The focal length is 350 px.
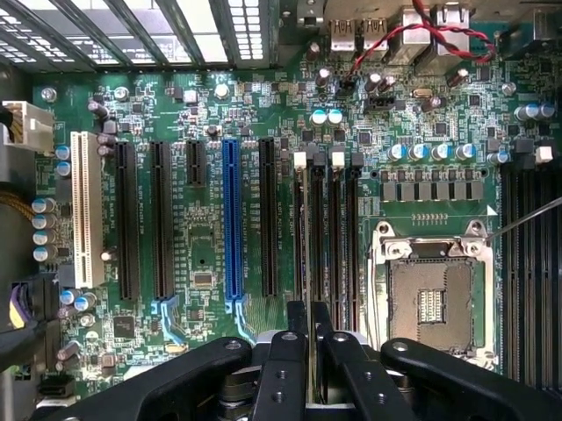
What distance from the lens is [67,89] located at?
20.0 cm

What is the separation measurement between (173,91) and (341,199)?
0.117 meters

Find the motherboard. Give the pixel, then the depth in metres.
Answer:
[203, 264], 0.204 metres

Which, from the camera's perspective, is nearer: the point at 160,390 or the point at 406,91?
the point at 160,390

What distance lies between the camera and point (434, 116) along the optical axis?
0.671 ft

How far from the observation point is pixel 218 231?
204mm

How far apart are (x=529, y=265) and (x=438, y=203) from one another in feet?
0.218

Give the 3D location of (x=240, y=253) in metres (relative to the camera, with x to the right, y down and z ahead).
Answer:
(-0.023, 0.023, 0.198)

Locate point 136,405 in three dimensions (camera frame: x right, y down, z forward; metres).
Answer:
(-0.031, 0.041, 0.074)

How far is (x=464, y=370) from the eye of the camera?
0.294 feet

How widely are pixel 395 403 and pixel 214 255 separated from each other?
5.76 inches

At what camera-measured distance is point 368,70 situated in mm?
203

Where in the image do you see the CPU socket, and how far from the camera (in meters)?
(435, 303), 0.205 meters

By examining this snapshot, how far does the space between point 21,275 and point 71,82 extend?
115mm

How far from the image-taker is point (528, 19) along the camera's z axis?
7.23 inches

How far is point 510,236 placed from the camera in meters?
0.202

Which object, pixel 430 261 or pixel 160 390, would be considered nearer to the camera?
pixel 160 390

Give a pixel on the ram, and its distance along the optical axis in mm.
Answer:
(307,264), 193 mm

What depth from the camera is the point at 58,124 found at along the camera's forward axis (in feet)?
0.655
